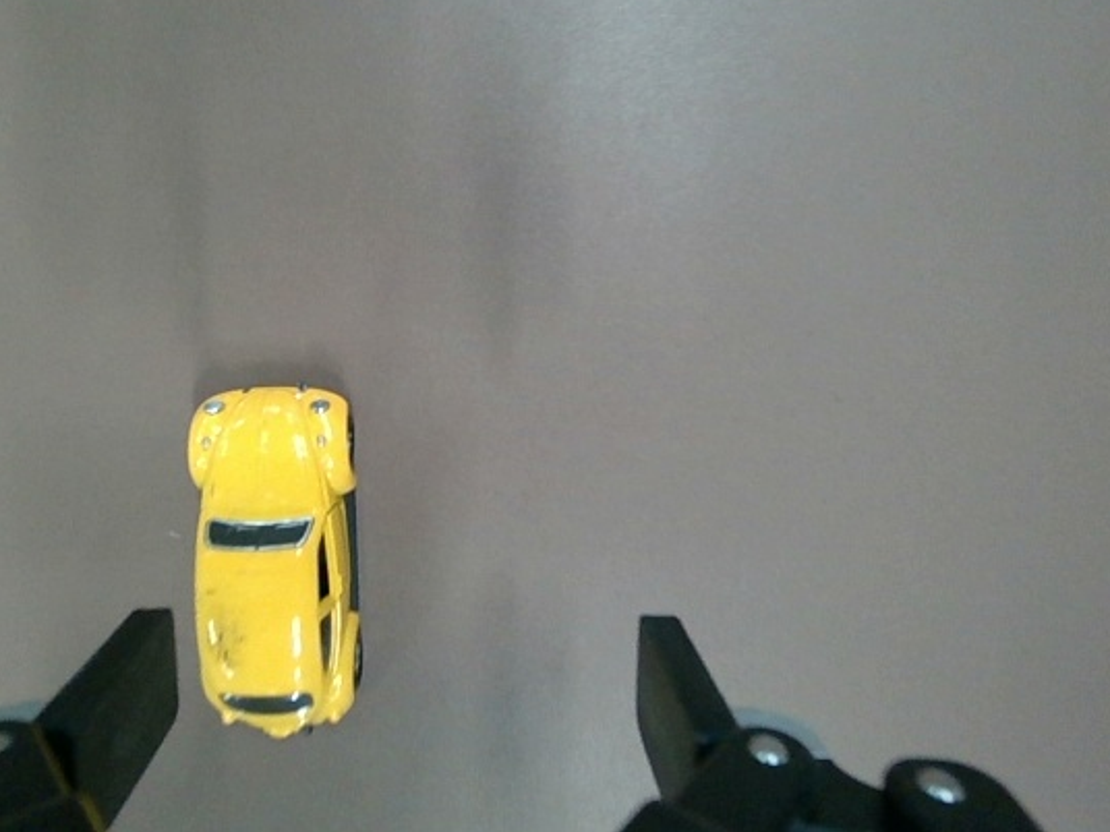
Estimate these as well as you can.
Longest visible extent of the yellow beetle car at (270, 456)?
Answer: about 10.0 cm
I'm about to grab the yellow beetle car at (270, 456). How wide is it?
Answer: about 4.7 cm
